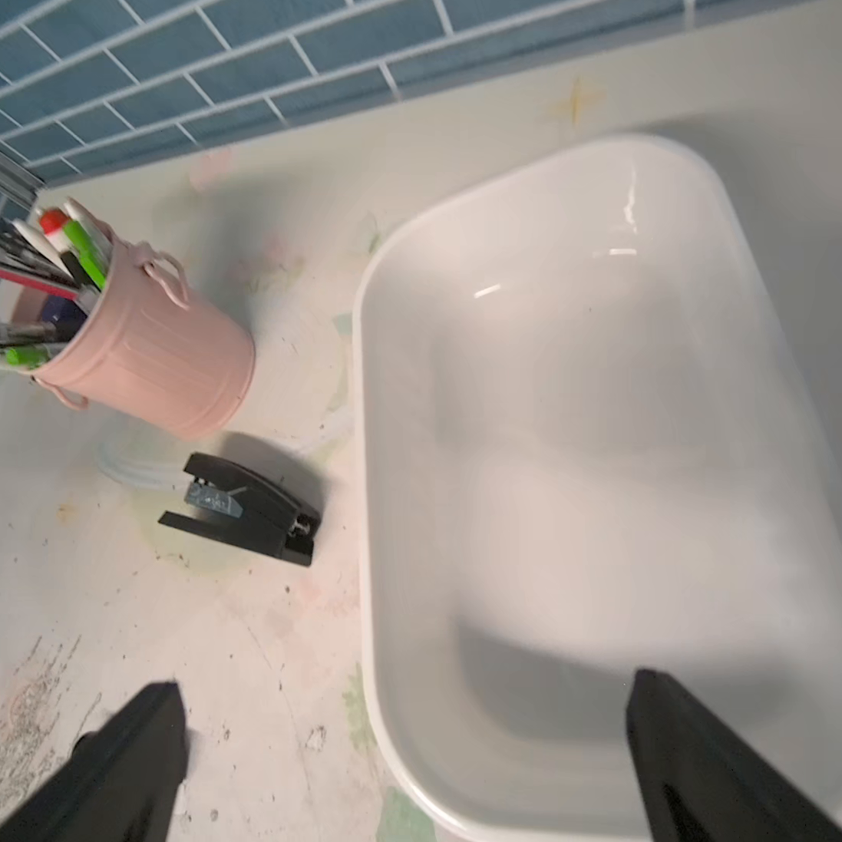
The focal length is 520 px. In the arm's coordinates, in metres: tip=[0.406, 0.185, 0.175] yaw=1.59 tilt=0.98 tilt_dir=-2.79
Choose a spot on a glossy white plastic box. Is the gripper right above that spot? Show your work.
Glossy white plastic box: pixel (609, 523)
Going straight down, the gripper lands at: (560, 679)
Error right in the picture ≈ 0.030 m
Error up in the picture ≈ 0.062 m
Picture right, in the arm's axes = (cos(yaw), sin(yaw)) = (cos(1.59), sin(1.59)) = (-0.019, 1.000)
Picture up, in the arm's axes = (-sin(yaw), cos(yaw)) = (-1.000, -0.019)
Move = error right × picture right + error up × picture up = 0.030 × (-0.019, 1.000) + 0.062 × (-1.000, -0.019) = (-0.063, 0.029) m
Goal = tip + move = (0.406, 0.185) + (-0.063, 0.029) = (0.343, 0.214) m
Distance to move = √((-0.063)² + 0.029²) = 0.069 m
Lined up (within 0.02 m)? 0.069 ≥ 0.02, so no
